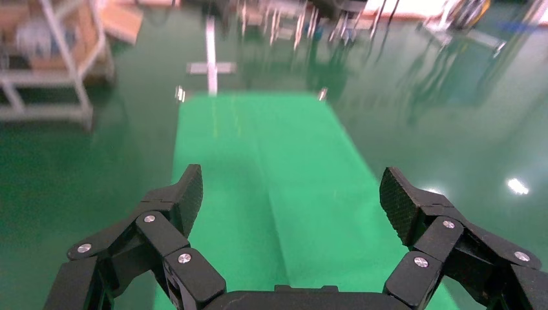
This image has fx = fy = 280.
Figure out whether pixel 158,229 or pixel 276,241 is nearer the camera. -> pixel 158,229
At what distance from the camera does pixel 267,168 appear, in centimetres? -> 84.9
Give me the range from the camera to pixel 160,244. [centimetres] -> 8.6
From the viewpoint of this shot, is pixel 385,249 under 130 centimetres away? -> Yes
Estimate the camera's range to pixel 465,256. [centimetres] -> 9.0
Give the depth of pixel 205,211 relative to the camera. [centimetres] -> 73.0
